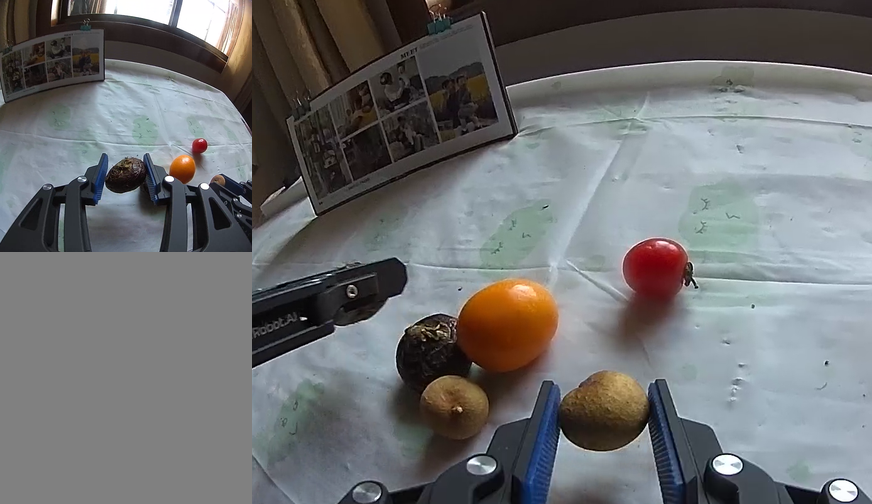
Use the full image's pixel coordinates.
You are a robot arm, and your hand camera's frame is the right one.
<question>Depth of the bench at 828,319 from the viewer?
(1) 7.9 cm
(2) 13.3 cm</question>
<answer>(2)</answer>
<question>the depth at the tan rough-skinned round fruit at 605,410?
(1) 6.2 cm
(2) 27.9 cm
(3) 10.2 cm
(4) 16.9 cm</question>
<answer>(3)</answer>
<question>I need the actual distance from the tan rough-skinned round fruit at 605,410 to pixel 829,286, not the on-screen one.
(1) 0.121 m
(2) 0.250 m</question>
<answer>(1)</answer>
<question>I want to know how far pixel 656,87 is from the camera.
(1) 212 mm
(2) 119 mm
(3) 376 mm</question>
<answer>(3)</answer>
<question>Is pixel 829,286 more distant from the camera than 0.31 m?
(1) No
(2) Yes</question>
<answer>(1)</answer>
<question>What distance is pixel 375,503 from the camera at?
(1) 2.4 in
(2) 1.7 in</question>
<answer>(1)</answer>
